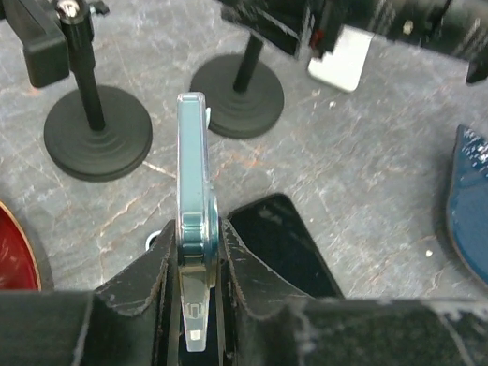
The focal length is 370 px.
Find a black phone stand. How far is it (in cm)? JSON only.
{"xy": [241, 87], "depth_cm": 40.9}
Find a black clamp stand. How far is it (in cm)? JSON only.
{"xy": [97, 128], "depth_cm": 37.3}
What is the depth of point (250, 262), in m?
0.098
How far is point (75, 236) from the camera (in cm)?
35.6
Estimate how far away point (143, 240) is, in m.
0.364
